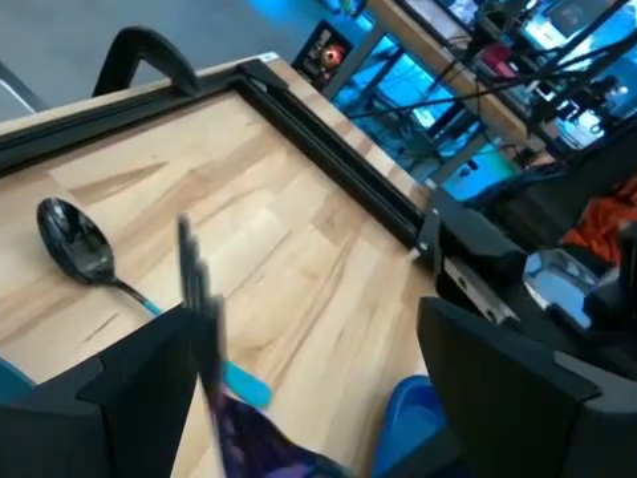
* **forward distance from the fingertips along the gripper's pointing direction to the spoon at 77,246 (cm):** 17
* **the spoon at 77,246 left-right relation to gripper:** left
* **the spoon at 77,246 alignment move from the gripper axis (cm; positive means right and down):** -14, 4
